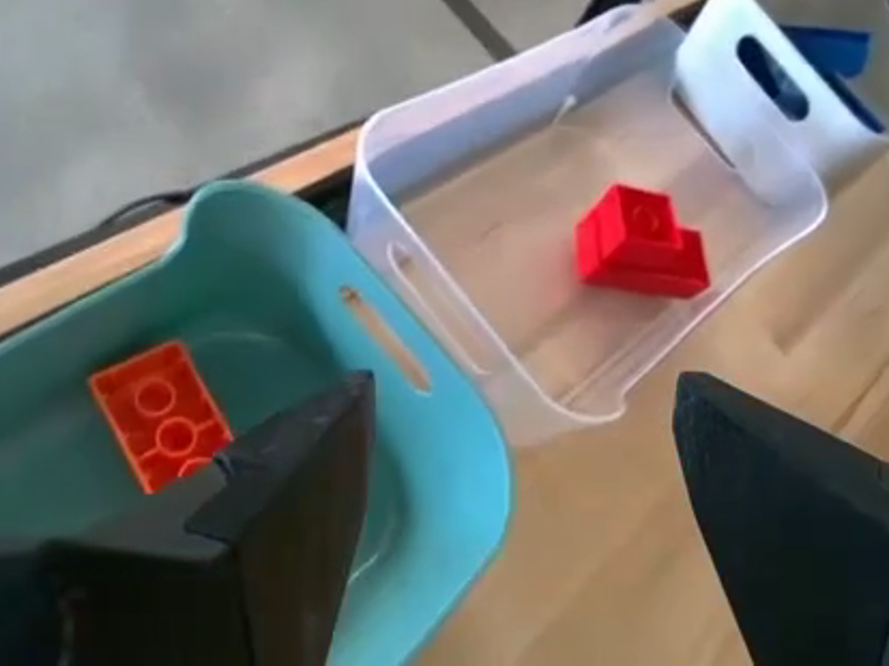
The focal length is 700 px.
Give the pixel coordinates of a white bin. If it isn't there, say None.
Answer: (879, 1)
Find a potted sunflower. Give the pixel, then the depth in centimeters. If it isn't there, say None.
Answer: None
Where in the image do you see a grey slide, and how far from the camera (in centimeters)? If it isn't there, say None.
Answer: None
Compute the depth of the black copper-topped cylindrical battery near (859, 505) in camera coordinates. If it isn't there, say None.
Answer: None
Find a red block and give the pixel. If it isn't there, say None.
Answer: (645, 243)
